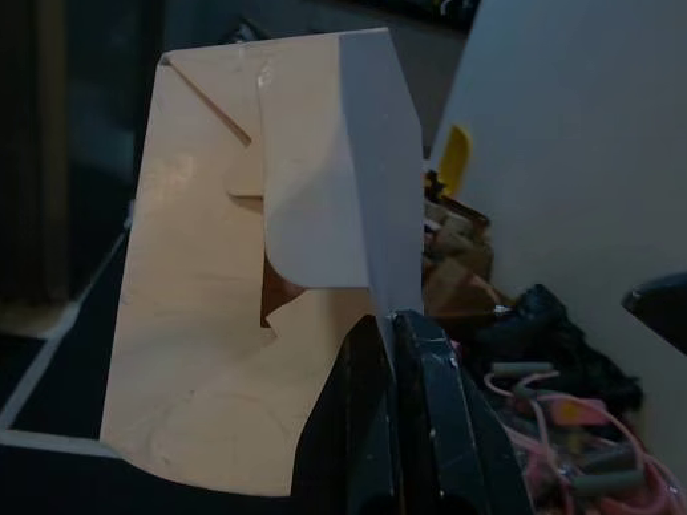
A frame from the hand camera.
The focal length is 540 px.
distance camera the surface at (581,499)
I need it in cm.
~76.3 centimetres.

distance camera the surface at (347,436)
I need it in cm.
~7.1 centimetres.

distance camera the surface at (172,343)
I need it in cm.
~12.8 centimetres.

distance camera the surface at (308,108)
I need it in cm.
~10.3 centimetres.

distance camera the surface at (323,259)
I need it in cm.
~8.7 centimetres.

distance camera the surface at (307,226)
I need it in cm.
~9.0 centimetres.

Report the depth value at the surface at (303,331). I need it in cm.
~11.4 centimetres.

